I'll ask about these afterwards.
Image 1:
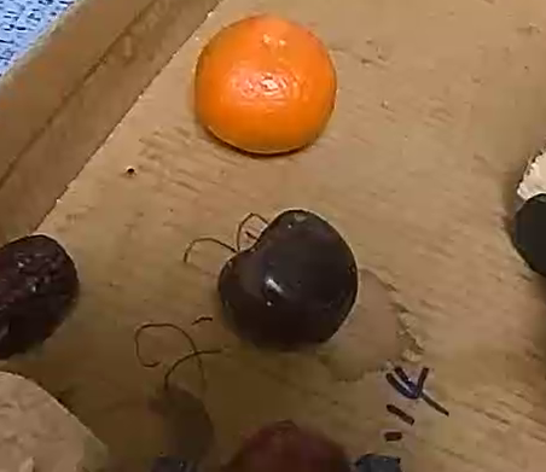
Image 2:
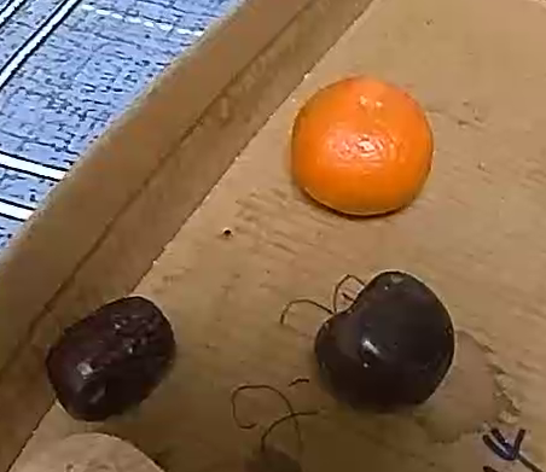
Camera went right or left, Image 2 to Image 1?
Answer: right
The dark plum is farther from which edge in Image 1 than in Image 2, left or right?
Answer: right
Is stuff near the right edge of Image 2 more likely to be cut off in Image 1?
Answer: no
